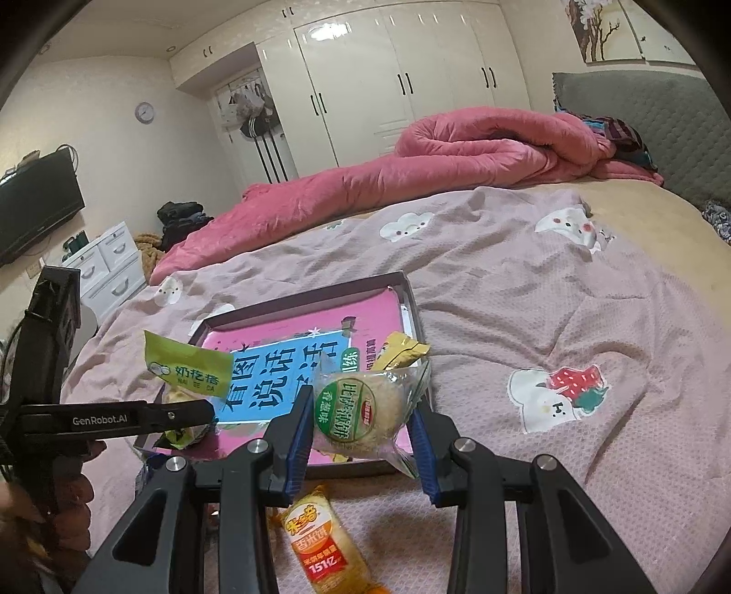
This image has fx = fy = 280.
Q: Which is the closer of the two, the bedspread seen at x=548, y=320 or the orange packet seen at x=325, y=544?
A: That would be the orange packet.
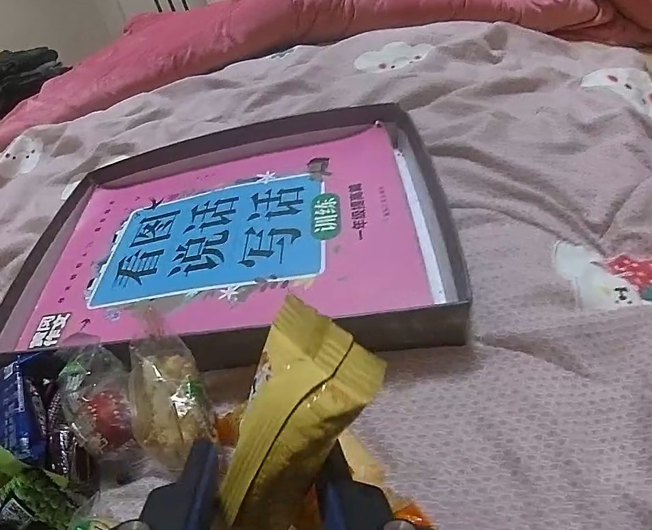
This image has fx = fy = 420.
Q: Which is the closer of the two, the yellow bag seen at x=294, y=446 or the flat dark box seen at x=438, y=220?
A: That would be the yellow bag.
